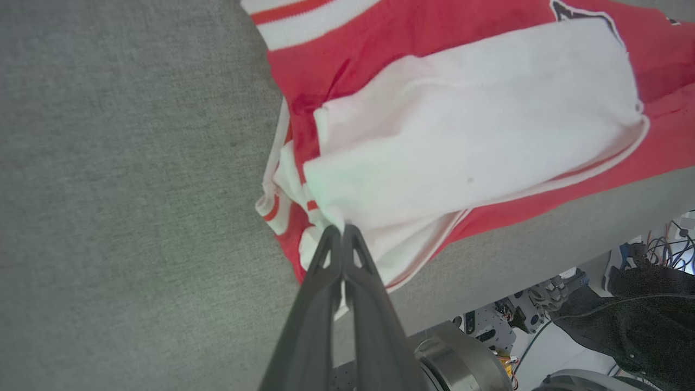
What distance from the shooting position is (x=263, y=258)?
0.152 m

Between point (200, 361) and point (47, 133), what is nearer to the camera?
point (47, 133)

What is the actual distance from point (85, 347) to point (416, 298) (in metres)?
0.203

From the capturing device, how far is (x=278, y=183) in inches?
5.52

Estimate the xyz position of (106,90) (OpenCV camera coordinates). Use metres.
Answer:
(-0.106, -0.044, 0.115)

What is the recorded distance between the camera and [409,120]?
0.136 metres

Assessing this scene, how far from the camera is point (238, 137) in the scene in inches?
5.21

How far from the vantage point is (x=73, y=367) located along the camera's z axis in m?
0.137

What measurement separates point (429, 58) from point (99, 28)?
0.518 feet

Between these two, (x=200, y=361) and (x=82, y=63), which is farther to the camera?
(x=200, y=361)

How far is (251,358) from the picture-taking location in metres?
0.163

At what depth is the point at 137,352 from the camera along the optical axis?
14.4 cm

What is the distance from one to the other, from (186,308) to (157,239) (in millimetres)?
44

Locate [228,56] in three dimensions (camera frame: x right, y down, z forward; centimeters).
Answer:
(-5.4, -6.2, 12.4)

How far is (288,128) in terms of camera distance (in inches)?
5.36

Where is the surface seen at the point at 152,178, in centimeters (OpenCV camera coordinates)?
(-9.2, -0.5, 12.7)

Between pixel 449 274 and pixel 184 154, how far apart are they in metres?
0.194

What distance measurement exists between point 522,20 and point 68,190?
0.267m

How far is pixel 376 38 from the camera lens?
13.7 cm
